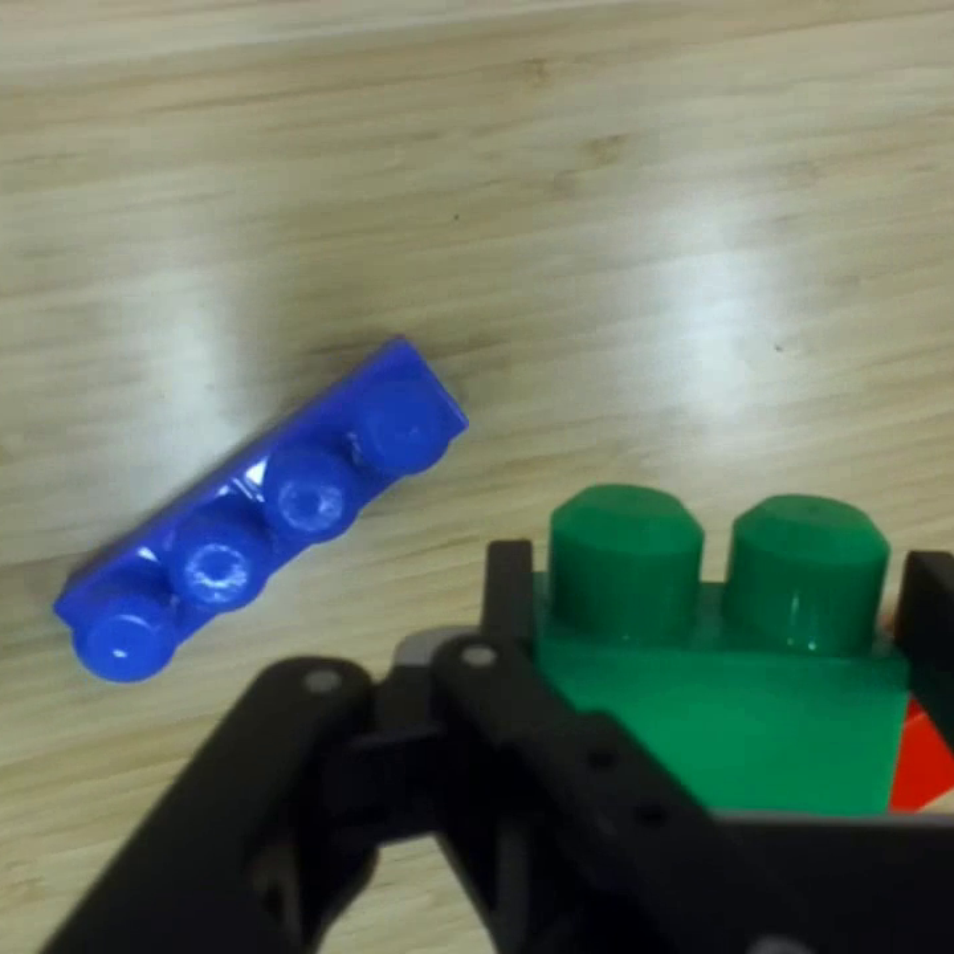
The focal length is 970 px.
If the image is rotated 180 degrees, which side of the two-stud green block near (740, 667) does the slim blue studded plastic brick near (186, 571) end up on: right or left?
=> Right
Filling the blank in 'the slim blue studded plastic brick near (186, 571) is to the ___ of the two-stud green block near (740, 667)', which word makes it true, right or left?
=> Left
